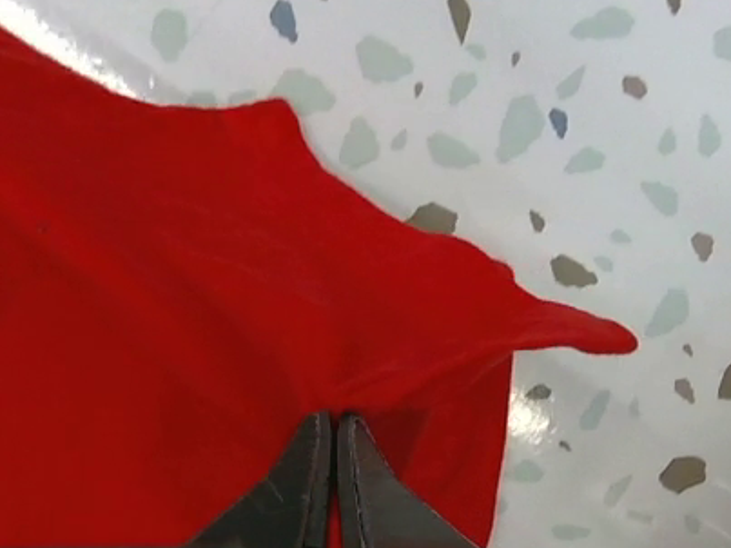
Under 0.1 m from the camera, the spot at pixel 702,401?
No
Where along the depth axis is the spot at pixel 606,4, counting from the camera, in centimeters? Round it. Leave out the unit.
28
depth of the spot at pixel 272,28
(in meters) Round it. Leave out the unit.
0.27
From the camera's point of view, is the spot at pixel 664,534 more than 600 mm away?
No
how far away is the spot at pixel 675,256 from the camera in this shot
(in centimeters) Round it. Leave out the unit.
28
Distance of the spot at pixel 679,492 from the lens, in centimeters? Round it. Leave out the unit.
28
